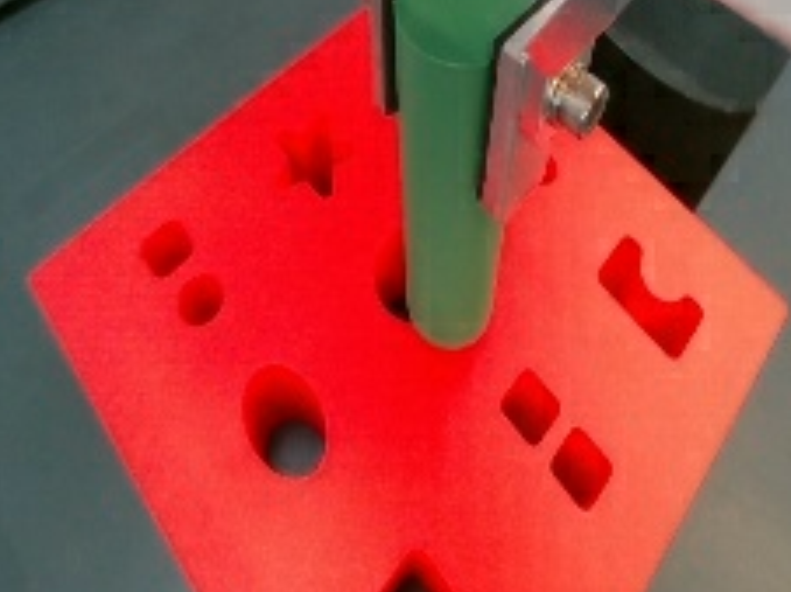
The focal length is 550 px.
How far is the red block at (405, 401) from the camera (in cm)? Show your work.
Real span ≈ 22.9 cm
Endpoints: (186, 577), (667, 192)
Span in pixels = sqrt((667 - 186)^2 + (577 - 192)^2) = 616 px
Distance from the camera = focal length * real span / span in pixels = 550 * 22.9 / 616 = 20.4 cm
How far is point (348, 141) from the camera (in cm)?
25.6
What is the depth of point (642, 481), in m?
0.201
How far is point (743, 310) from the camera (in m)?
0.233
